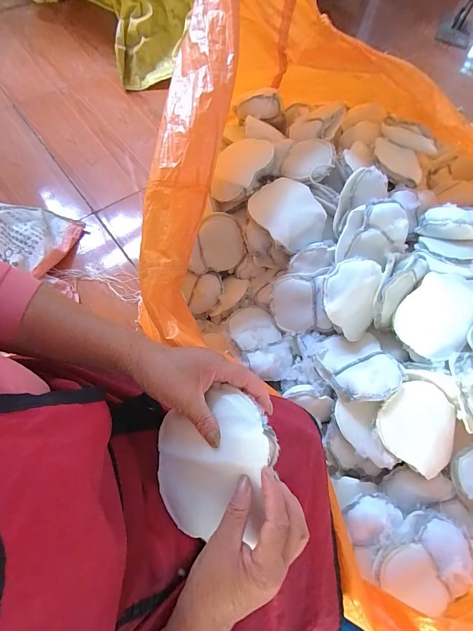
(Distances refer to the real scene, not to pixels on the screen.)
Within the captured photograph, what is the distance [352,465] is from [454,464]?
0.18 m

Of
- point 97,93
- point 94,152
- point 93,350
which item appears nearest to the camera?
point 93,350

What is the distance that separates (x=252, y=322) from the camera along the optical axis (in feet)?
2.51

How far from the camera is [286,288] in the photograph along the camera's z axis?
0.73m

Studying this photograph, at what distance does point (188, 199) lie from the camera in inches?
24.16

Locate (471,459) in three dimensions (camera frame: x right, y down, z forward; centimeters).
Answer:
(43.9, 26.9, 61.3)

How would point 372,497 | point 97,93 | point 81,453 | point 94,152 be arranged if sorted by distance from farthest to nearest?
point 97,93
point 94,152
point 372,497
point 81,453

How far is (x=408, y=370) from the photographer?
63.5 centimetres

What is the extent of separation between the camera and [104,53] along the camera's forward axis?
133.0 centimetres

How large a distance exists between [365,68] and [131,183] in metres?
0.72

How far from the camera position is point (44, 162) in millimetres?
1080

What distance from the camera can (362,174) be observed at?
699 millimetres

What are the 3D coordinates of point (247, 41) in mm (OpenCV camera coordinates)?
(24, -622, 745)

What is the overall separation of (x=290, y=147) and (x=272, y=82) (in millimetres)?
223

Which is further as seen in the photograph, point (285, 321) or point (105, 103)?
point (105, 103)

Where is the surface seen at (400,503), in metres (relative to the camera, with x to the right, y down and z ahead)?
(0.312, 0.357, 0.625)

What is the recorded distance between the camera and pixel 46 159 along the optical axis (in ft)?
3.54

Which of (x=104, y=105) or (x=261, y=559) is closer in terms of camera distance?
(x=261, y=559)

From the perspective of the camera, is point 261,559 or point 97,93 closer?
point 261,559

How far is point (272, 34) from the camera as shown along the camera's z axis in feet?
2.39

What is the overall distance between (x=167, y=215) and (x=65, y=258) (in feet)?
1.65

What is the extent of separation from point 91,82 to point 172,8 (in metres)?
0.41

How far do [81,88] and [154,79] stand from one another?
28.6 centimetres
